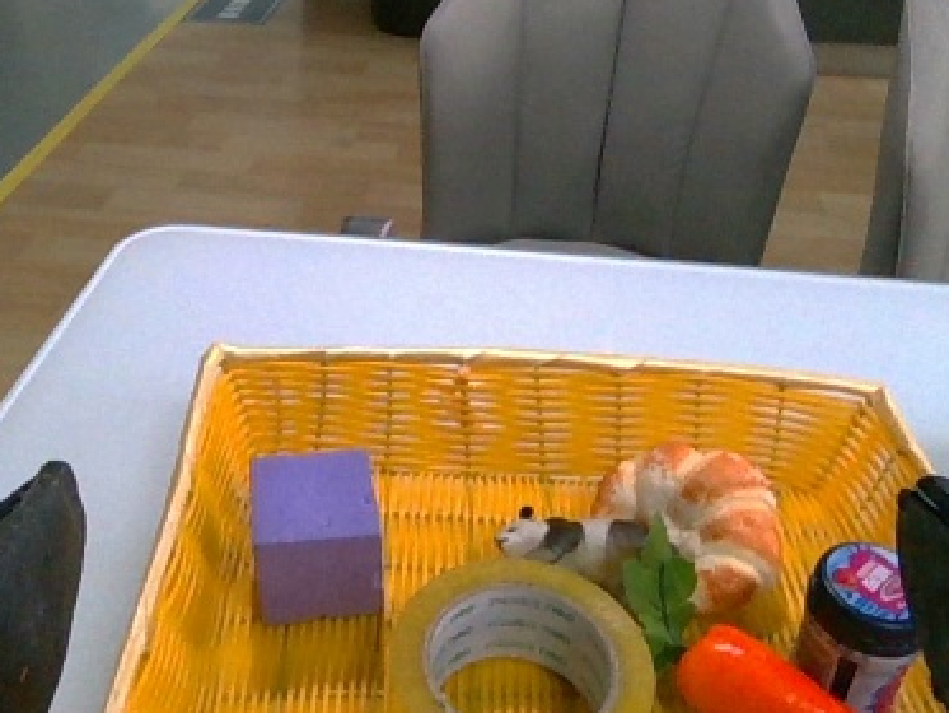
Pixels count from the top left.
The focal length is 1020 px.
the tape near (520, 701) from gripper fingertips:
0.399 m
